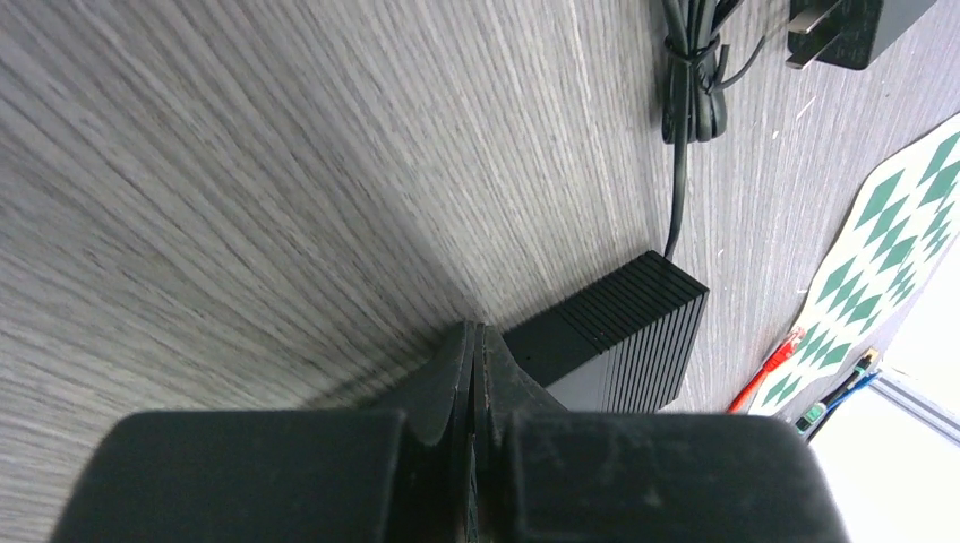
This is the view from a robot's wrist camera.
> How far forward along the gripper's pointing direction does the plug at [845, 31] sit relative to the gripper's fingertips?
2.6 inches or so.
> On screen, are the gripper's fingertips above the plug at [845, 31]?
No.
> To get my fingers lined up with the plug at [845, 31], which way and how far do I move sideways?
4.4 inches to the right.
